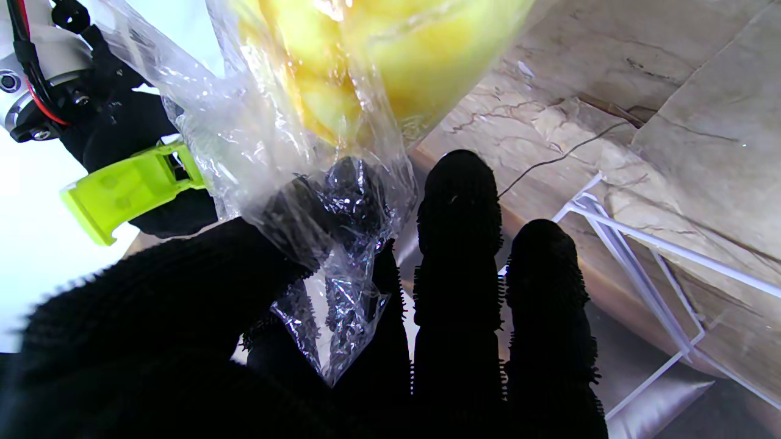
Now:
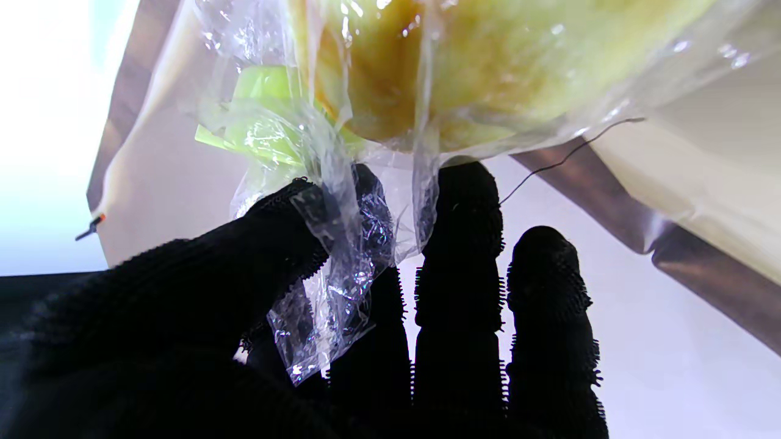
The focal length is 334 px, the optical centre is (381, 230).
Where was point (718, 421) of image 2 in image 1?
out of view
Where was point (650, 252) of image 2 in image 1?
out of view
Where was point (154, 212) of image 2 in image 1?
hidden
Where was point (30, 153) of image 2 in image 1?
[57, 255]
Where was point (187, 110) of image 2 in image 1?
hidden
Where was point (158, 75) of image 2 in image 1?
hidden
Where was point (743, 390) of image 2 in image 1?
out of view
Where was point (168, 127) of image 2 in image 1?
hidden
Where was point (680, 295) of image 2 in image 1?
out of view
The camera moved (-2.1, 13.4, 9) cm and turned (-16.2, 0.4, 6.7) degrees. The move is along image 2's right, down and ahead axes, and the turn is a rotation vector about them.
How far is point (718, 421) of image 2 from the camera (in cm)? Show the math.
Match in image 1: out of view, so can't triangulate
Depth by eye ≈ 33.2 cm
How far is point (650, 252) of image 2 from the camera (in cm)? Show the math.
Match in image 1: out of view, so can't triangulate
Depth by eye ≈ 36.2 cm
